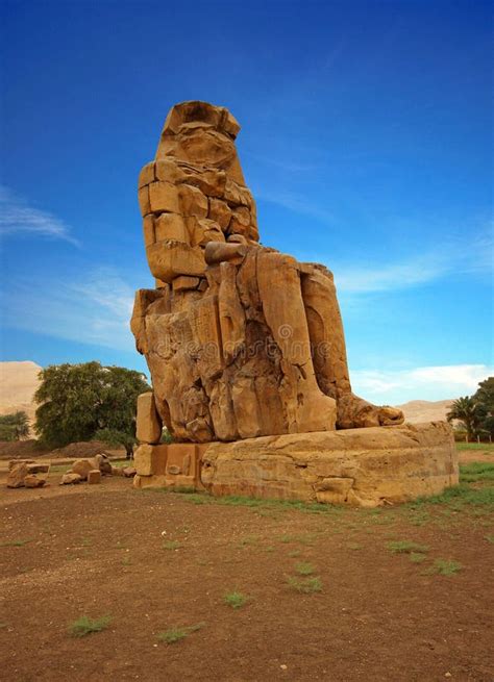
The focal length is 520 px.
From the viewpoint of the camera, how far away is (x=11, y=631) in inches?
125

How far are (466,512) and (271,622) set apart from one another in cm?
371

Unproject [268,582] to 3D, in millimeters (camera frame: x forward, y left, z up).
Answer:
(3840, -158, -1788)

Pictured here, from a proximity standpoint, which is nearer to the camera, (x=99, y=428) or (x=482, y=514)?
(x=482, y=514)

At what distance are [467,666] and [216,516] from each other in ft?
13.7

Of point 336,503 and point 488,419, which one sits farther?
point 488,419

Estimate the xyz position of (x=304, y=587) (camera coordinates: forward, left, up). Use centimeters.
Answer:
(364, -41, -173)

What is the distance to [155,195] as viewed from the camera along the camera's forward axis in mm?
11008

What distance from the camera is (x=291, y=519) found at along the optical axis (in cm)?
602

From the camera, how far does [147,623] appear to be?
319 centimetres

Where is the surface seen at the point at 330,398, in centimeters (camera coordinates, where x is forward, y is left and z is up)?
(775, -125, -86)

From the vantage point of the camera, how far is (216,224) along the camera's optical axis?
11500 millimetres

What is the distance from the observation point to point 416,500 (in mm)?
6523

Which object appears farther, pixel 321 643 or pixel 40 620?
pixel 40 620

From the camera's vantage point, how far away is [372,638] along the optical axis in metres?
2.85

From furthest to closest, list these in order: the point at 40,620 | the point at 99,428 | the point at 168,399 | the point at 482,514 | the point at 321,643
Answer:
the point at 99,428 > the point at 168,399 > the point at 482,514 > the point at 40,620 > the point at 321,643

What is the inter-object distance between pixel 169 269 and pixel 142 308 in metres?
1.34

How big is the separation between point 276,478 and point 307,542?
2396 millimetres

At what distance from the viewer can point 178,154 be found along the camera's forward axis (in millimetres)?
11945

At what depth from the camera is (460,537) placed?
4.89 m

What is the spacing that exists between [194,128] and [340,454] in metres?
8.72

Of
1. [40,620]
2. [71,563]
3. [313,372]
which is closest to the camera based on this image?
[40,620]

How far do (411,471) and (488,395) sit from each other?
26.1 metres
